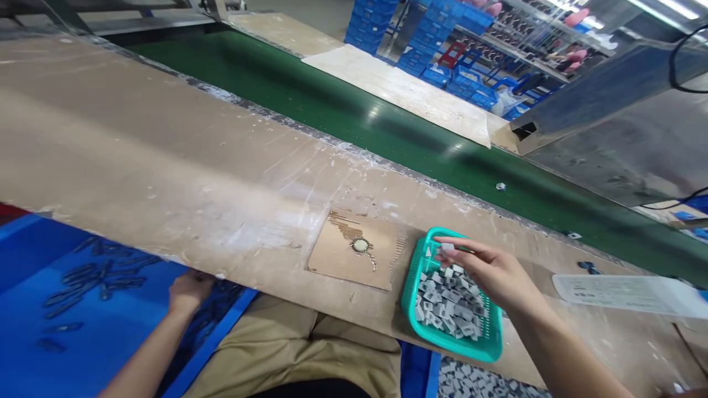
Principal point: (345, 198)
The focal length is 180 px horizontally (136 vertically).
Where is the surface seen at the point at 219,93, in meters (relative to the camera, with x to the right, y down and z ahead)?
(-0.297, -0.330, 0.416)

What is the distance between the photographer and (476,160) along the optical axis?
0.603 meters

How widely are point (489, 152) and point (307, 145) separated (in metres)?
0.685

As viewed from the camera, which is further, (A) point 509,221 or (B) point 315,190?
(A) point 509,221

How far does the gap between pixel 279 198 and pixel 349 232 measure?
15.7cm

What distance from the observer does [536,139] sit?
28.19 inches

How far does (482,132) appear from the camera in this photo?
0.741m

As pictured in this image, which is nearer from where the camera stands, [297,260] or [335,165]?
[297,260]

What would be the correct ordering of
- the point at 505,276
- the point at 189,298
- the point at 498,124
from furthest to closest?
the point at 498,124 → the point at 189,298 → the point at 505,276

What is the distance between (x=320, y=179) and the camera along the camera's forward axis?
376 millimetres

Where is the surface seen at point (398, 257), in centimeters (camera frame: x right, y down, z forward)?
(9.9, 14.3, 32.2)

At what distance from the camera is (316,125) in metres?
0.458

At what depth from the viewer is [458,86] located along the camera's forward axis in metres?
2.438

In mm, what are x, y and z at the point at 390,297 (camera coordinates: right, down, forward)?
(77, 216, 292)

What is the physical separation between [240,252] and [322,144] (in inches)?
13.53

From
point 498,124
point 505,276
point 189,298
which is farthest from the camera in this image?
point 498,124

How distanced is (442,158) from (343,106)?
37.0 centimetres

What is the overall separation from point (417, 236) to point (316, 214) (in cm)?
21.8

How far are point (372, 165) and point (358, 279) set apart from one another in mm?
324

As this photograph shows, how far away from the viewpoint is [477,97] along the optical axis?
251.3 cm

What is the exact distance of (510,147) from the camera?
29.95 inches

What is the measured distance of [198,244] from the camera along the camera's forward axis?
256 mm
